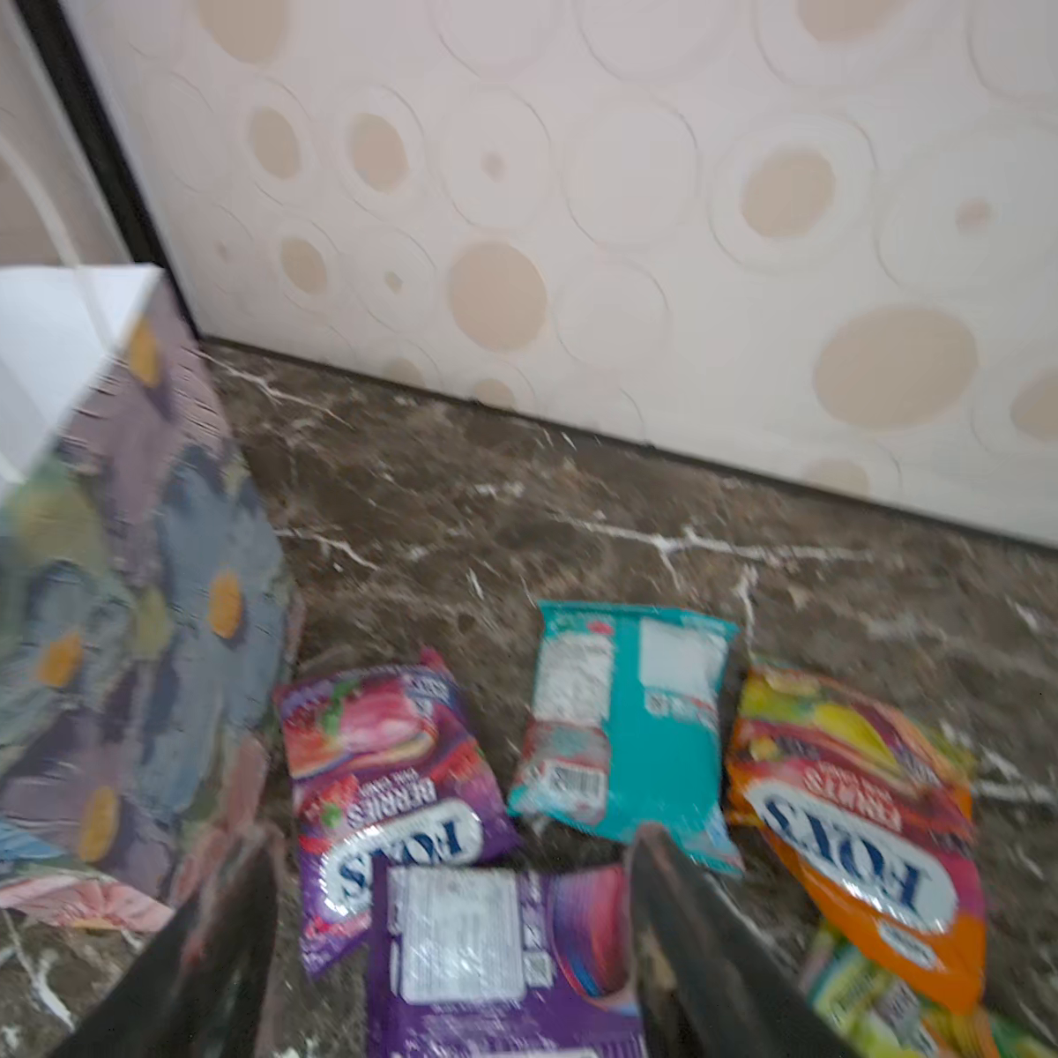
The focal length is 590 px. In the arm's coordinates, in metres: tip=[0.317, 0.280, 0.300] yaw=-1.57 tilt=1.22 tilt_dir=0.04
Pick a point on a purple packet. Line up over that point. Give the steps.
Purple packet: pixel (502, 967)
Going straight down, the gripper lands at: (495, 1030)
Error right in the image ~ 0.005 m
Error up in the image ~ 0.023 m
Image right, in the arm's axes = (cos(yaw), sin(yaw)) = (cos(-1.57), sin(-1.57)) = (0.001, -1.000)
Image up, in the arm's axes = (-sin(yaw), cos(yaw)) = (1.000, 0.001)
Move = error right * image right + error up * image up = 0.005 * (0.001, -1.000) + 0.023 * (1.000, 0.001) = (0.023, -0.005) m
New position = tip + move = (0.317, 0.280) + (0.023, -0.005) = (0.340, 0.275) m
Length of the move = sqrt(0.023**2 + (-0.005)**2) = 0.024 m
Lined up to begin with (within 0.02 m)? 0.024 >= 0.02, so no
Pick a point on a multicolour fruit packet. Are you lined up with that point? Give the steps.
Multicolour fruit packet: pixel (396, 787)
Going straight down, the gripper lands at: (495, 1030)
Error right in the image ~ -0.053 m
Error up in the image ~ 0.107 m
Image right, in the arm's axes = (cos(yaw), sin(yaw)) = (cos(-1.57), sin(-1.57)) = (0.001, -1.000)
Image up, in the arm's axes = (-sin(yaw), cos(yaw)) = (1.000, 0.001)
Move = error right * image right + error up * image up = -0.053 * (0.001, -1.000) + 0.107 * (1.000, 0.001) = (0.107, 0.053) m
New position = tip + move = (0.317, 0.280) + (0.107, 0.053) = (0.424, 0.333) m
Length of the move = sqrt(0.107**2 + 0.053**2) = 0.119 m
Lined up (within 0.02 m)? 0.119 >= 0.02, so no
